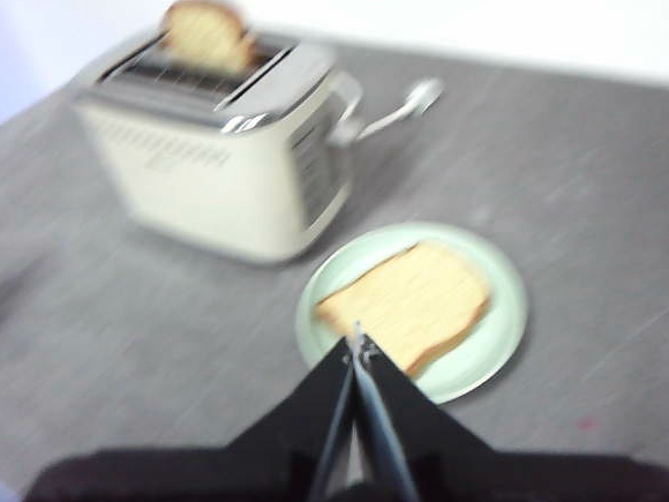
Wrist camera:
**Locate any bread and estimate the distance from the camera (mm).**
(x=407, y=302), 479 millimeters

